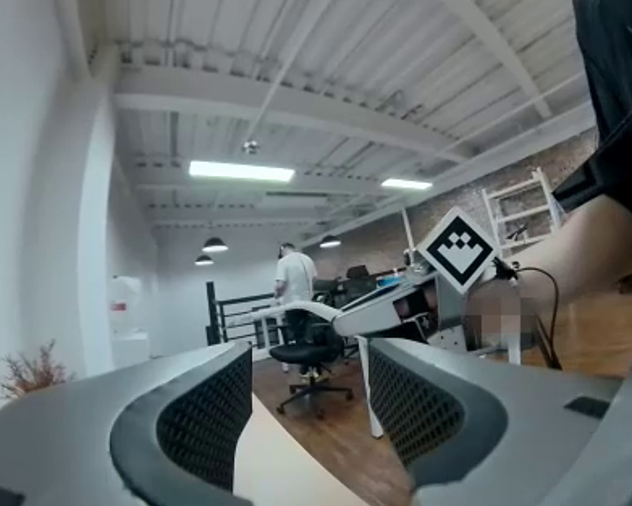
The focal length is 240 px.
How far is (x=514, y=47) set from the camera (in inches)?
79.80

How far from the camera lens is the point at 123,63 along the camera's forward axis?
182.3 cm

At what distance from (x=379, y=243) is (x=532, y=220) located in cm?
438.0

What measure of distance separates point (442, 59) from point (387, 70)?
0.816 metres

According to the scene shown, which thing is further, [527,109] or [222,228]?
[222,228]

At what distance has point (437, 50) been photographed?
240.7 cm

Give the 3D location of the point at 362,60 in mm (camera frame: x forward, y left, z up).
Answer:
(2596, -631, 2511)

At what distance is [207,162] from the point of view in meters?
3.152

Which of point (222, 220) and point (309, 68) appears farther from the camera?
point (222, 220)

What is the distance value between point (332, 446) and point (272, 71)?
4324 mm

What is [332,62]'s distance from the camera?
8.495ft

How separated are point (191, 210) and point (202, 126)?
360.6 centimetres

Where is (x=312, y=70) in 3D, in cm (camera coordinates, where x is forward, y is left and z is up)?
(268.2, 3.8, 239.5)

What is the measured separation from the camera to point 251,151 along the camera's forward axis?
3141 millimetres

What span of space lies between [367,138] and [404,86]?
103.8cm

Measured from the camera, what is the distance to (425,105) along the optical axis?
3.658 meters

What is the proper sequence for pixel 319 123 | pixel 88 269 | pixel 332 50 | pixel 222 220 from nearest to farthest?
pixel 88 269 → pixel 332 50 → pixel 319 123 → pixel 222 220

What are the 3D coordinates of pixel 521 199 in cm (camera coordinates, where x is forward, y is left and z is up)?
(483.3, -501.6, 117.3)

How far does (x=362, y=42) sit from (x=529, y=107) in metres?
3.970

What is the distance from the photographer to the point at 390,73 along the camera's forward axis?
2.850 meters

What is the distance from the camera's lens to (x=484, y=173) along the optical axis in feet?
17.878

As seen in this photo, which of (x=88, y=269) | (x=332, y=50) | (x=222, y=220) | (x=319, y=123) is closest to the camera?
(x=88, y=269)

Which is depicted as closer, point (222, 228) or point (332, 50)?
point (332, 50)
